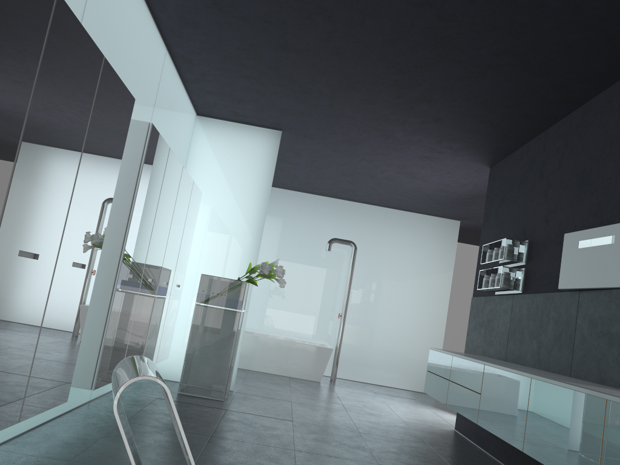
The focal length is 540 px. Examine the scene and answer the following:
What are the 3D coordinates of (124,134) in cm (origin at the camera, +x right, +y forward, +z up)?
(-134, 388, 79)

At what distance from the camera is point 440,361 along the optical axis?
6.19 meters

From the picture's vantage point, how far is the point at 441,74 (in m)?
5.34

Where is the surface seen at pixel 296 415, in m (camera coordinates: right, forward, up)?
(-0.16, 6.51, -2.08)

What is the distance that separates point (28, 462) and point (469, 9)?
452 cm

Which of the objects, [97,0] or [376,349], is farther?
[376,349]

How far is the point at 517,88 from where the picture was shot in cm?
534

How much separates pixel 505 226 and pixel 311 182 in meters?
4.62

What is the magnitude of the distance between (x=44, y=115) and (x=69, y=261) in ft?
3.25

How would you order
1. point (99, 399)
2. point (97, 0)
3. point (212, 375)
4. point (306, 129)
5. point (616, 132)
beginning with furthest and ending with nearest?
point (306, 129) → point (212, 375) → point (99, 399) → point (616, 132) → point (97, 0)

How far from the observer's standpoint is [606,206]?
4.71 metres

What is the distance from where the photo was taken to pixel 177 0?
4.82 m

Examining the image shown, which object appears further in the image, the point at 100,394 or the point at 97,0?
the point at 100,394

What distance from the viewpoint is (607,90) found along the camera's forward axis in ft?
16.5

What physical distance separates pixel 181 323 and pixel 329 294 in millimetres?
4546

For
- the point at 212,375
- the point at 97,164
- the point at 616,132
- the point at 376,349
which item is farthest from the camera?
the point at 376,349

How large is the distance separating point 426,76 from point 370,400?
18.0 feet

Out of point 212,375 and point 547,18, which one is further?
point 212,375

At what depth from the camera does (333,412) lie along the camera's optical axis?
7.19 meters

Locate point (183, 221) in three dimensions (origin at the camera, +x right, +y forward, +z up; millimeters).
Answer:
(-1498, 6340, 263)

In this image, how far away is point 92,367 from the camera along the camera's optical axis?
4233 millimetres

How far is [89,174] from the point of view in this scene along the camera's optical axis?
3.38 metres

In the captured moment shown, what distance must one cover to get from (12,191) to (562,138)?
5.32 metres
